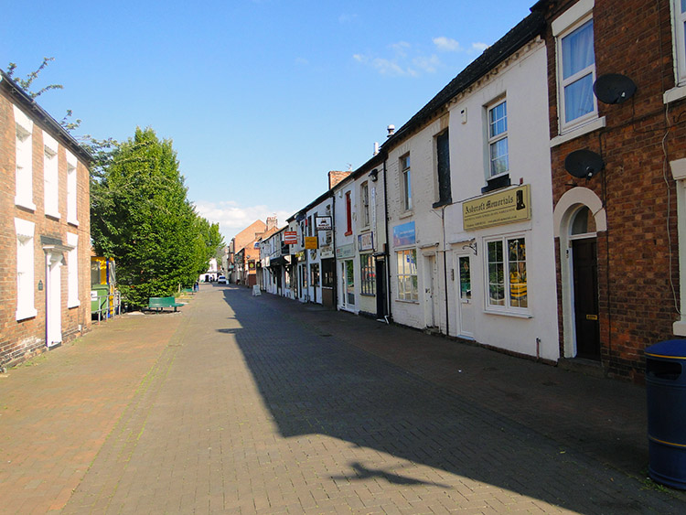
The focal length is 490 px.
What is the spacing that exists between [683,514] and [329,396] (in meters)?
4.72

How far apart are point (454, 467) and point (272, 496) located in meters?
1.69

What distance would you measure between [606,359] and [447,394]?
253 centimetres

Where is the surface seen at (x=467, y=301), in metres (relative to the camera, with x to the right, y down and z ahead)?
(3.00, 1.05, 11.84)

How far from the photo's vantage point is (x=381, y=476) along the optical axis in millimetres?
4453

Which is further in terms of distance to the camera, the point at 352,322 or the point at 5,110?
the point at 352,322

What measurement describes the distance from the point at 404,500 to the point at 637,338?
4.83 metres

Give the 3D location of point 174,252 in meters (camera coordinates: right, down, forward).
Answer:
(-8.48, -0.28, 24.81)

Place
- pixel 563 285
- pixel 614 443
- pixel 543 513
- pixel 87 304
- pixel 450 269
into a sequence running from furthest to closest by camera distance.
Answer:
pixel 87 304 > pixel 450 269 > pixel 563 285 > pixel 614 443 > pixel 543 513

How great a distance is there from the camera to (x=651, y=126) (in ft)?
22.0

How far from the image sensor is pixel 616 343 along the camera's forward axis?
7352 millimetres

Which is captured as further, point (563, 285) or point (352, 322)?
point (352, 322)

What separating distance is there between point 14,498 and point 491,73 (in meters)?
10.5

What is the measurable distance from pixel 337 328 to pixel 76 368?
831cm

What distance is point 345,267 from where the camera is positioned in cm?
2341

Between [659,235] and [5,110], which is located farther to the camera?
[5,110]

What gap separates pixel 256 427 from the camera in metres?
6.07

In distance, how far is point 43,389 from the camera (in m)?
8.28

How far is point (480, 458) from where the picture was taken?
4.79 metres

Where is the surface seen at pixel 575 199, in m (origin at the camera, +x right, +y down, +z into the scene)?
(3.82, -0.95, 8.11)

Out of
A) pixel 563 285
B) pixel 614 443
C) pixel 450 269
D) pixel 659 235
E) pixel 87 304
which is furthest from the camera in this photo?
pixel 87 304

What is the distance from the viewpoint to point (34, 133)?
38.0 feet

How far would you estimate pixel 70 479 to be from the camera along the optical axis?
465 cm
